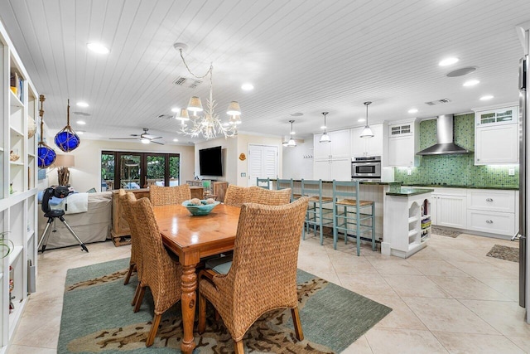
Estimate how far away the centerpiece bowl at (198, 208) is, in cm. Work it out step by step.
Opposite edges: (182, 204), (220, 202)
Physical size ≈ 36.3 cm
Size in pixels = √((220 − 182)² + (204 − 202)²) = 38 px
Focal length ≈ 240 px
Depth = focal length × physical size ÷ size in pixels = 240 × 36.3 ÷ 38 = 229.3 cm
